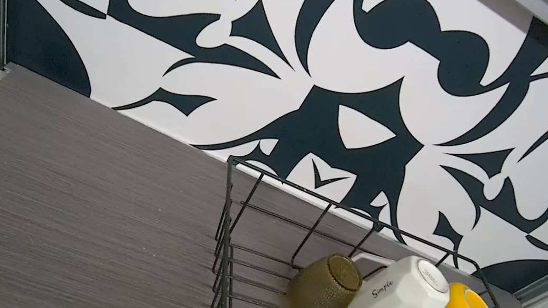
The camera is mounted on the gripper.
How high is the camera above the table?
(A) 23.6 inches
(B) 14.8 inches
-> B
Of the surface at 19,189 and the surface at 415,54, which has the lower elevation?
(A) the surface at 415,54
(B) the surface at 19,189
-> B
